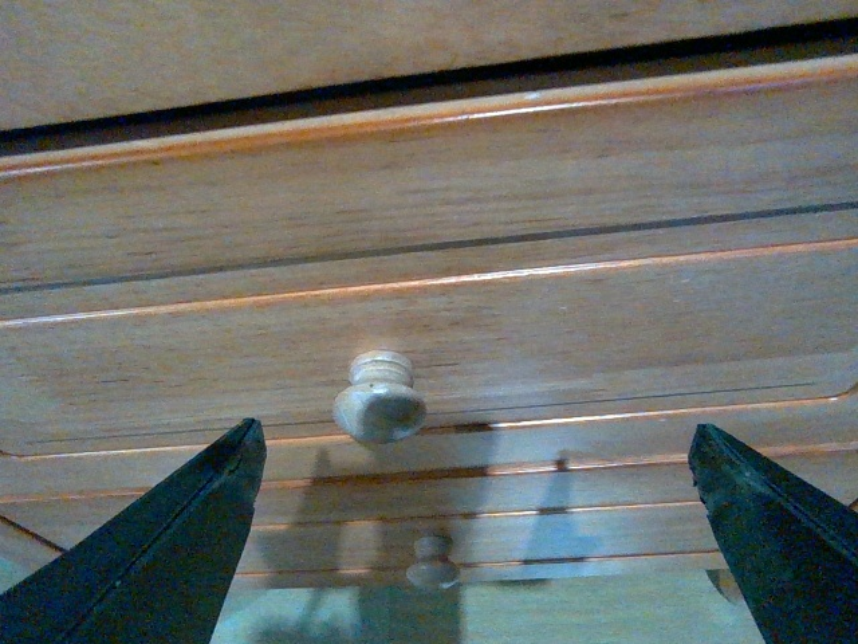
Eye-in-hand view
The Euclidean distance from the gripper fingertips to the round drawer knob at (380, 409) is 34 mm.
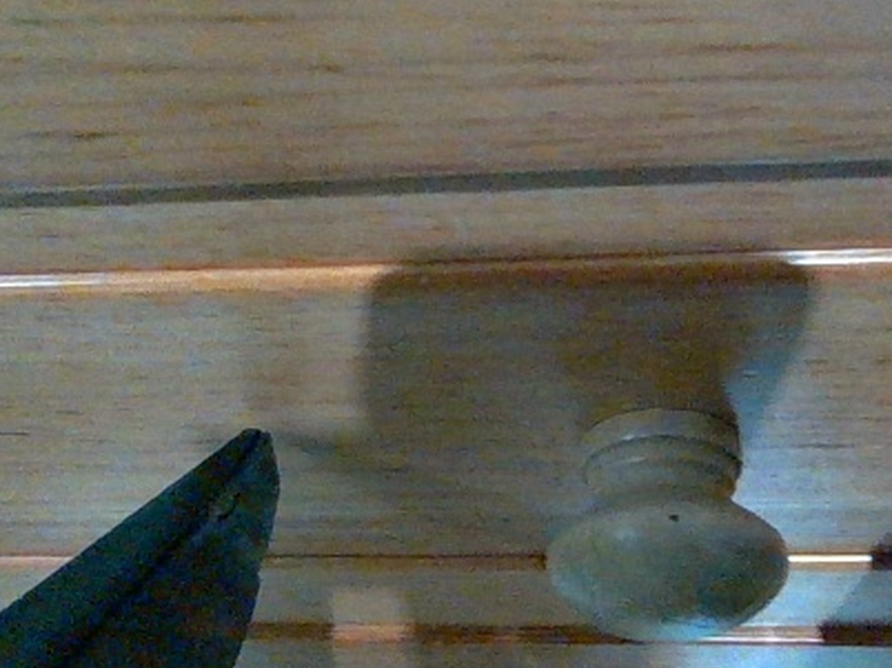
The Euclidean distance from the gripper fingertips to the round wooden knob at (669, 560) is 20 mm.
